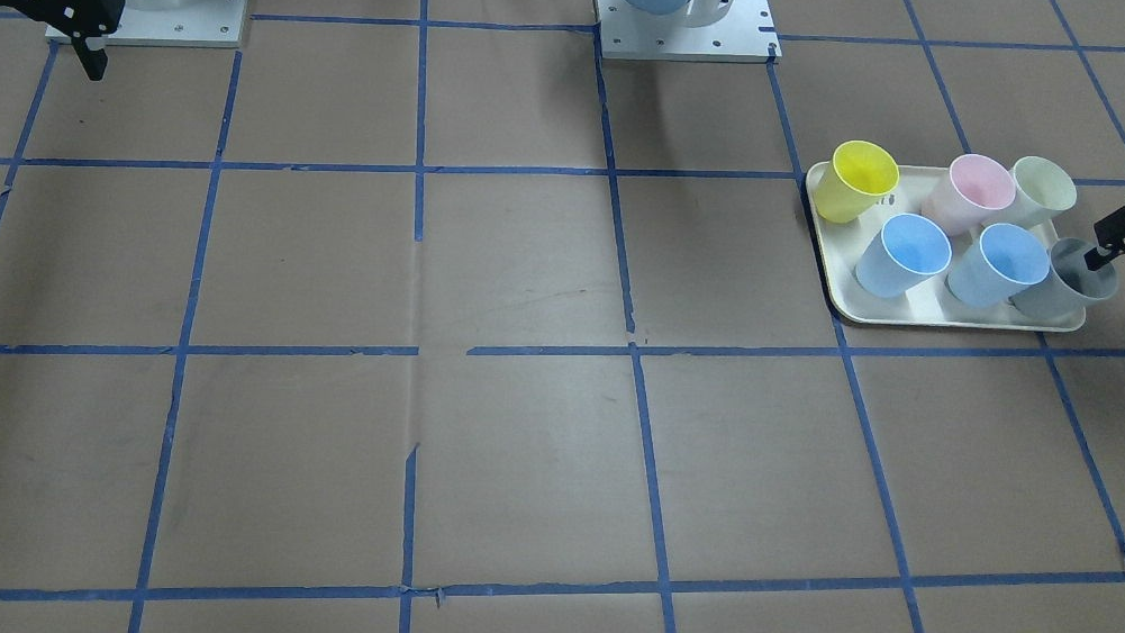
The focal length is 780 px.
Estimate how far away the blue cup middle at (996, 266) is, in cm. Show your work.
Edges: (981, 236), (1012, 296)
True span ≈ 7.2 cm
Span in the image = √((1012 − 981)² + (296 − 236)²) = 68 px
Depth = focal length × true span ÷ span in the image = 780 × 7.2 ÷ 68 = 82.6 cm
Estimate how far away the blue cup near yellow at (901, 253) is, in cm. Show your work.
Edges: (859, 277), (943, 229)
True span ≈ 10.2 cm
Span in the image = √((943 − 859)² + (277 − 229)²) = 97 px
Depth = focal length × true span ÷ span in the image = 780 × 10.2 ÷ 97 = 82.0 cm
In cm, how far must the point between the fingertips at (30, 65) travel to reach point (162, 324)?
39.0
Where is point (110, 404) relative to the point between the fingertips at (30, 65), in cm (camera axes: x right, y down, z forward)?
-7.4, 28.9, 27.2
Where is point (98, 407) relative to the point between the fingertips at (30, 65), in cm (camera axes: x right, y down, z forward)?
-8.6, 29.2, 27.1
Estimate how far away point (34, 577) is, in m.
0.723
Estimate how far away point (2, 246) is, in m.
0.896
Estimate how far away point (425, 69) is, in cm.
104.2
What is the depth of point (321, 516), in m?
0.766
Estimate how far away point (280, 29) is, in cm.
107.9
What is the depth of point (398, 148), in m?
0.988
